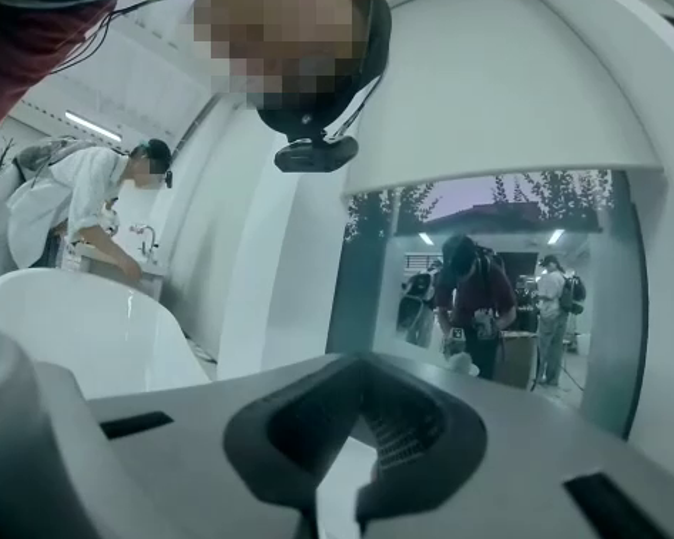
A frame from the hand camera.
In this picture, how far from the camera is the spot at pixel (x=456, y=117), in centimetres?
I'd say 39.8 cm.
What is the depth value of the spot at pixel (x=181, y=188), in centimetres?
Somewhere near 165.7 cm.
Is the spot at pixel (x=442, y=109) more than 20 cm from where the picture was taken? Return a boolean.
true
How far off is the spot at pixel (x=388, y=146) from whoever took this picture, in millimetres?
Maybe 513 mm.
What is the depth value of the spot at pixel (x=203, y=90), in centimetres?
Close to 178.9 cm.
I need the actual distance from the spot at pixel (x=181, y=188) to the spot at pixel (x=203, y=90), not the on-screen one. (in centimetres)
Straight line: 129.3 cm.
